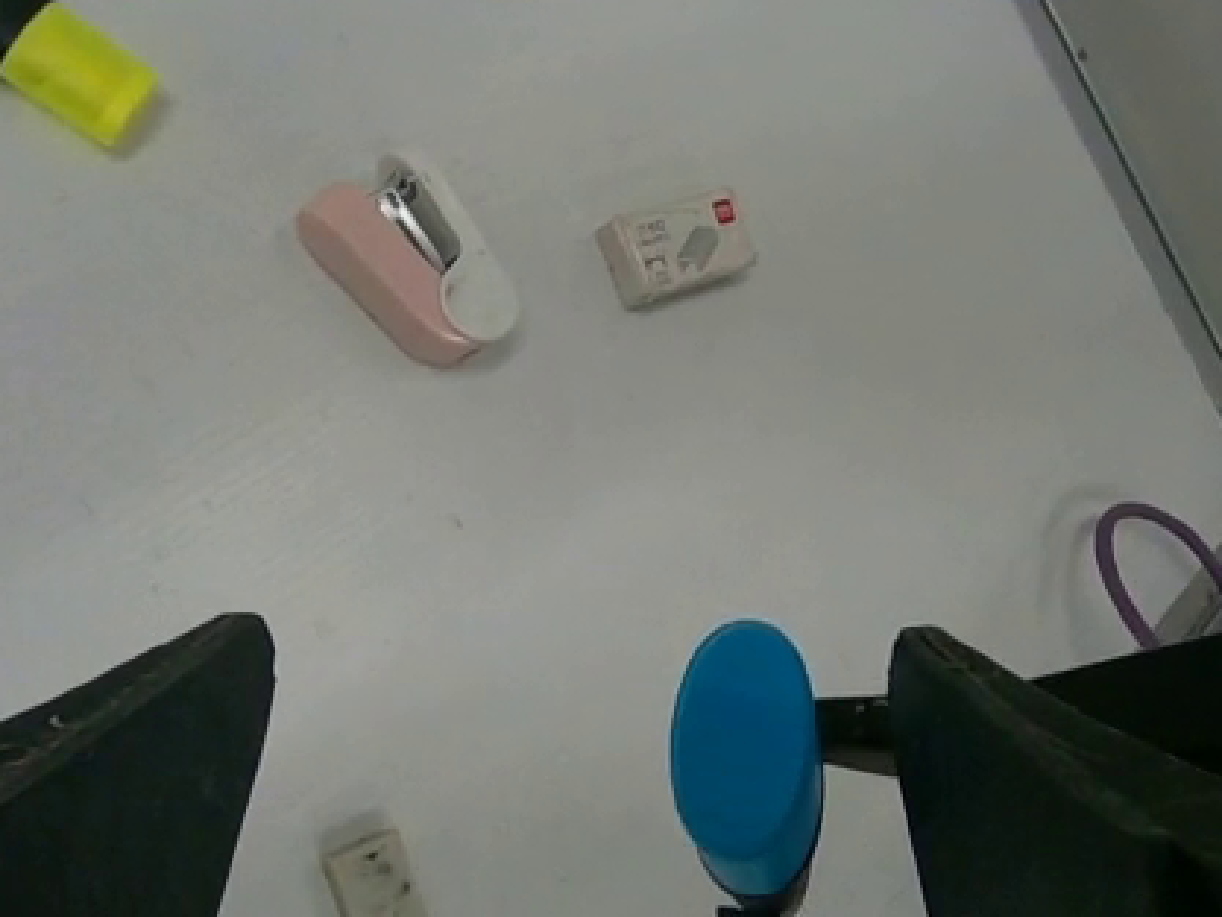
[request] If I exchange the positions of the white eraser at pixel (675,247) and the pink-white correction tape, which way does the white eraser travel in this photo, right or left?
[reply] left
[request] From the camera's view, to catch the pink-white correction tape before it topples sideways into the white eraser, put the support on its left or right side?
[reply] right
